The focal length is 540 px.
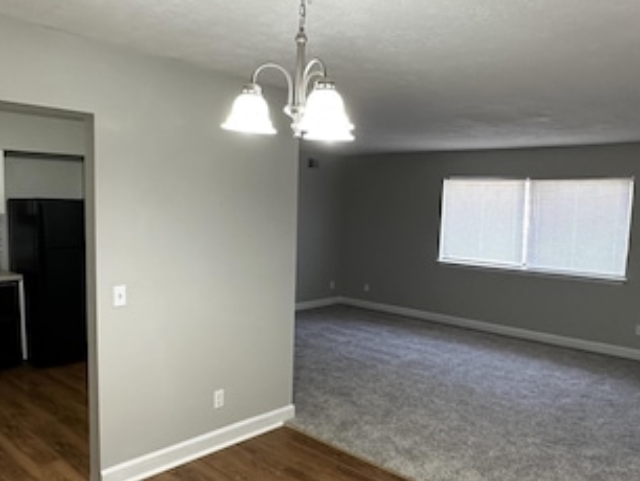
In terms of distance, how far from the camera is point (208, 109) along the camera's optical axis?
332 cm

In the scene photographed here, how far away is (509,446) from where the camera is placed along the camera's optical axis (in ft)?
11.9

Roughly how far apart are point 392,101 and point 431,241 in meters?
3.87

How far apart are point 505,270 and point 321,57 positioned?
4.75 meters

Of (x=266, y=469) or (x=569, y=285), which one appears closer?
(x=266, y=469)

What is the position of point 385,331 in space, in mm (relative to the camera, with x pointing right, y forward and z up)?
(858, 6859, -1183)

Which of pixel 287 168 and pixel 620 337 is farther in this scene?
pixel 620 337

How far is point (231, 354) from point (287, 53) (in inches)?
75.8

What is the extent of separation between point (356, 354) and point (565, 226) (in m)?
2.97

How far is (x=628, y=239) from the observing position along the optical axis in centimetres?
593

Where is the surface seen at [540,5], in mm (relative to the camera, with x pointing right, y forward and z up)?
(839, 2078, 879)

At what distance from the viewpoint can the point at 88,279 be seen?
2955 millimetres

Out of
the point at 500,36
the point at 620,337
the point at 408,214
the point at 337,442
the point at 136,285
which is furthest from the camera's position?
the point at 408,214

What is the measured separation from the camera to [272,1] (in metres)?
2.17

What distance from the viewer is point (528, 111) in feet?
14.0

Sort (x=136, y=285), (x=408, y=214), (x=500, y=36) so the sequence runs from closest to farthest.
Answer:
(x=500, y=36), (x=136, y=285), (x=408, y=214)

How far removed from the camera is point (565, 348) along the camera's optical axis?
6.22m

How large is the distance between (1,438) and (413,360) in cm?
368

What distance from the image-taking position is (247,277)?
3.68 metres

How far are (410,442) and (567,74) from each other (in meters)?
2.52

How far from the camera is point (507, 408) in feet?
14.1

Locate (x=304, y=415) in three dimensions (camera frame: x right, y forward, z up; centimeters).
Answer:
(-11, 411, -135)
